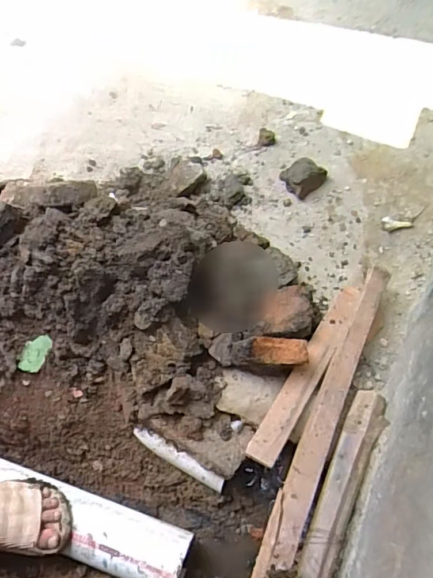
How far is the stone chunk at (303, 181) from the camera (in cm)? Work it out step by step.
Edge pixels: (288, 191), (320, 166)
True size ≈ 10.1 cm
Apparent size = √((320 - 288)² + (191 - 166)²) = 41 px
Focal length ≈ 460 px
Depth = focal length · true size / apparent size = 460 · 10.1 / 41 = 113.3 cm
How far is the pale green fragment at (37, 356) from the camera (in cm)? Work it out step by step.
Edge pixels: (46, 334), (27, 372)
True size ≈ 8.9 cm
Apparent size = √((46 - 27)² + (372 - 334)²) = 42 px
Depth = focal length · true size / apparent size = 460 · 8.9 / 42 = 97.5 cm
